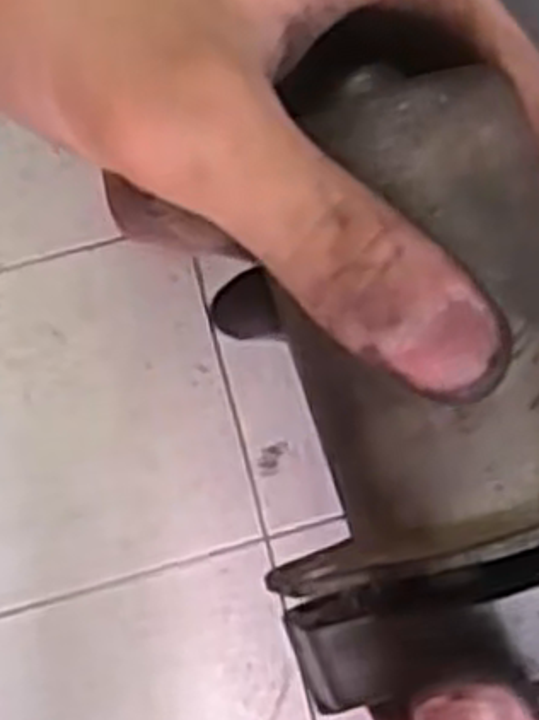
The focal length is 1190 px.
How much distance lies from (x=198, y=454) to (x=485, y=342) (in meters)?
0.587

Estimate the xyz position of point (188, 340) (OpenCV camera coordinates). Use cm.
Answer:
(-5.1, -1.3, 75.0)

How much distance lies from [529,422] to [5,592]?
1.987 ft

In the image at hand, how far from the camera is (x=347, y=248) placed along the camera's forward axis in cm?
16.1

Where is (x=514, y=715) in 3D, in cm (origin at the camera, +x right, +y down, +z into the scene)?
(3.3, 4.7, 16.7)

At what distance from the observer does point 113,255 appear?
750 millimetres

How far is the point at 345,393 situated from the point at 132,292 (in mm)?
576

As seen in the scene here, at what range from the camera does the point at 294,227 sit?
0.525 feet

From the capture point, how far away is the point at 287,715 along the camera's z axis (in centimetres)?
73.8

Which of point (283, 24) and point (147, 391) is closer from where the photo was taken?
point (283, 24)

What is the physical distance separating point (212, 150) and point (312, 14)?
39 mm

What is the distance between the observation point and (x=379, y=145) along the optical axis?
0.174 metres

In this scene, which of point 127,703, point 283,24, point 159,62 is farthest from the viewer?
point 127,703

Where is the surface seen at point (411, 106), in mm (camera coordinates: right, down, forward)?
(21, -38, 175)

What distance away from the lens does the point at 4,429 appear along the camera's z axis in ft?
2.442

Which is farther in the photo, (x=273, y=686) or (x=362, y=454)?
(x=273, y=686)

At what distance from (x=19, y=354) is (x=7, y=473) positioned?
72 millimetres

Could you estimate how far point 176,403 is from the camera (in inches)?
29.38

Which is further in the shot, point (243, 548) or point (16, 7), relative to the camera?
point (243, 548)

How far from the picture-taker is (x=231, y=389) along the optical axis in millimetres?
747

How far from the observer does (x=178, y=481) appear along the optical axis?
74.2 centimetres

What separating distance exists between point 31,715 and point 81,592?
7.4 centimetres

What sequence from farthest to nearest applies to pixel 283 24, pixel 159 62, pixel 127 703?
pixel 127 703
pixel 283 24
pixel 159 62
